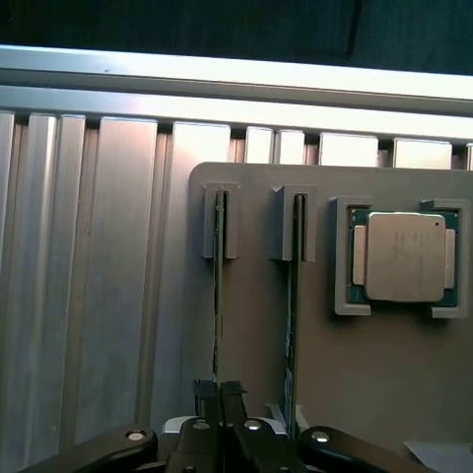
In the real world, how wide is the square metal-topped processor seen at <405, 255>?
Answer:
3.8 cm
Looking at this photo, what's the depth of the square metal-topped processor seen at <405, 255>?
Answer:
18.4 cm
